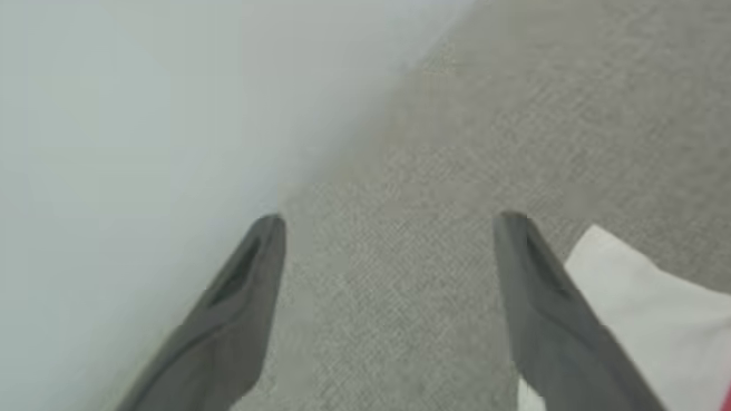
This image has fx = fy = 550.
Relative to the camera, pixel (236, 39) sits at a depth of 0.38 m.
From pixel (236, 39) to pixel (711, 167) it is 0.31 m.
The direct distance between pixel (587, 180) and pixel (620, 185) works out to 0.01 m.
